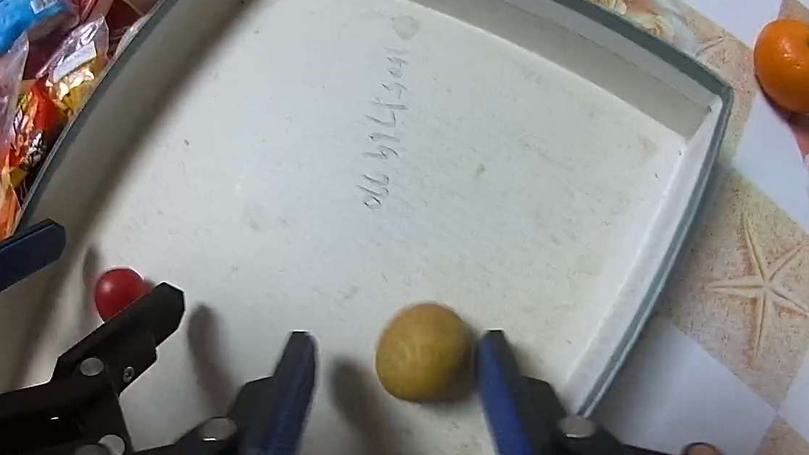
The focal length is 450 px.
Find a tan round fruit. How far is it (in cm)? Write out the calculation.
Pixel: (424, 351)
Edge pixels: (399, 398), (444, 307)
Apparent size = sqrt((444 - 399)^2 + (398 - 307)^2) = 102 px
Physical size ≈ 2.7 cm
Distance = focal length * physical size / apparent size = 450 * 2.7 / 102 = 11.9 cm
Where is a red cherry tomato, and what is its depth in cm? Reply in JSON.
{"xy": [117, 290], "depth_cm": 13.6}
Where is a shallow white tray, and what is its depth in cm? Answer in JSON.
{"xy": [695, 186], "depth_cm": 10.2}
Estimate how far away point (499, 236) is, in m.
0.136
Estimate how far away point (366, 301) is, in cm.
13.9
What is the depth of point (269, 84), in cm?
16.9
